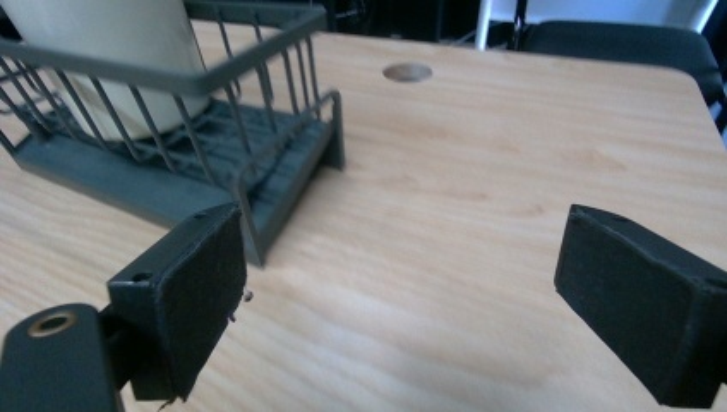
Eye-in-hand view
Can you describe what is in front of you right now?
I'm looking across a light wood-grain tabletop, with my two black gripper fingers at the lower left and right. A dark grey wire rack stands at the upper left with a pale, cream-coloured round object in it. Beyond the far edge of the table there is a dark seat-like shape and a dim background.
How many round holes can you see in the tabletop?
One
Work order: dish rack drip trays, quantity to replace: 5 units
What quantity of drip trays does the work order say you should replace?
5 units
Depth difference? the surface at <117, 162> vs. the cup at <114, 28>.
0.055 m more distance.
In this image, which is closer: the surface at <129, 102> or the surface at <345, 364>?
The surface at <345, 364>, it seems.
